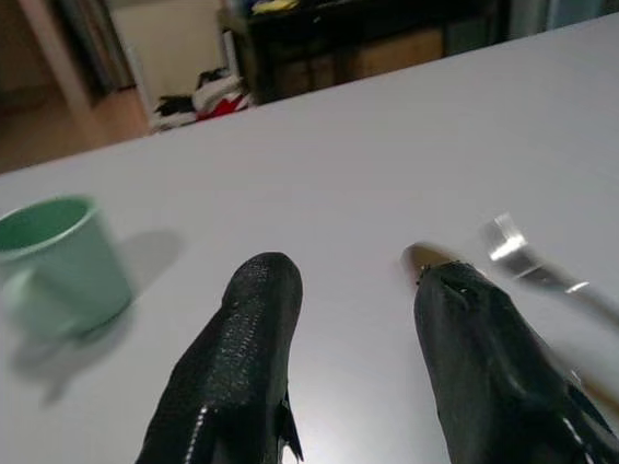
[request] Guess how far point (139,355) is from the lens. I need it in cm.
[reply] 30 centimeters
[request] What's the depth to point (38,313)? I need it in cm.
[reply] 28 centimeters
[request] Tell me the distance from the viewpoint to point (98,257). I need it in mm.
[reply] 305 millimeters
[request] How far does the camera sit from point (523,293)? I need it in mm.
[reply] 284 millimeters
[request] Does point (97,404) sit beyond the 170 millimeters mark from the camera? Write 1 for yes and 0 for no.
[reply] 1
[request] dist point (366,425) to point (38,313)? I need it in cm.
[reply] 21 centimeters
